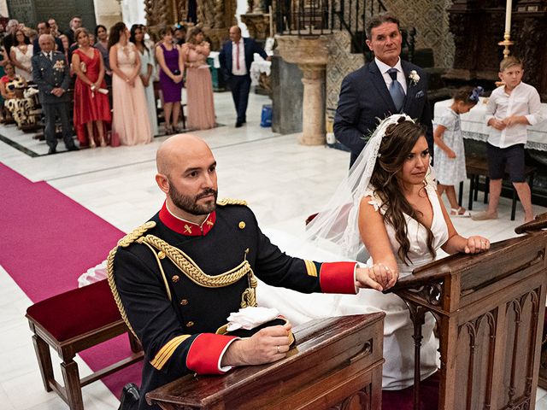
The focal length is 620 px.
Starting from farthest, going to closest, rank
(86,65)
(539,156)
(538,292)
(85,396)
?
1. (86,65)
2. (539,156)
3. (85,396)
4. (538,292)

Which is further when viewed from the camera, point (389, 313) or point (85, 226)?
point (85, 226)

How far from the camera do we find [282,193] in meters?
6.84

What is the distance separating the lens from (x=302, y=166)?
8023 mm

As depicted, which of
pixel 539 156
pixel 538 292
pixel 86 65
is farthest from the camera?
pixel 86 65

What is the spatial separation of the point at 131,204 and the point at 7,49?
622 centimetres

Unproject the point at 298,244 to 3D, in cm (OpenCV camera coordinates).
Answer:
(16, 25, 382)

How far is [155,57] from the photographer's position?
1020cm

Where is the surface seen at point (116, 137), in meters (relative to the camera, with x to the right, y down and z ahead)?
(-2.47, -1.07, 9.72)

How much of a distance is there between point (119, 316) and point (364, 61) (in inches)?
235

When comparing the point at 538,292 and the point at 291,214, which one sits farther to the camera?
the point at 291,214

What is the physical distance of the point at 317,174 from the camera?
7.57 metres

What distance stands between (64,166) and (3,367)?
513 centimetres

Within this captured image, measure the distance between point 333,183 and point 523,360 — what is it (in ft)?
15.6

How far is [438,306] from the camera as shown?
6.98ft

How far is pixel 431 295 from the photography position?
7.11 feet

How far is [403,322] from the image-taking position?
2.78 m

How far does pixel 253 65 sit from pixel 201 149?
10880 millimetres

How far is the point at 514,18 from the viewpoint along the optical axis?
261 inches

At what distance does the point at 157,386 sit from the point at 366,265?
1390 mm

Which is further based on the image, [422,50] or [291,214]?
[422,50]

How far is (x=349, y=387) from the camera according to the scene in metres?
1.82

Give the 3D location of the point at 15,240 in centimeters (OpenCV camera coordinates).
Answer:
(-240, 33, 575)
